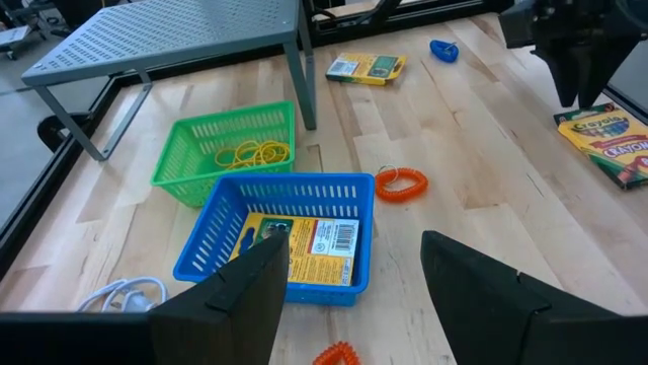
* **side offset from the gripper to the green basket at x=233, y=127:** Left by 129 millimeters.
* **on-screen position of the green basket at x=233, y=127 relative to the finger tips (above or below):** Above.
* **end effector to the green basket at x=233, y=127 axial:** 317 millimeters.
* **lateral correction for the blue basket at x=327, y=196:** Left.
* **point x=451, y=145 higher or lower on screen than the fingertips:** Higher.
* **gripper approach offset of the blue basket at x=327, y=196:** 195 millimeters.
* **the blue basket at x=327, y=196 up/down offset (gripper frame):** Down by 61 millimeters.
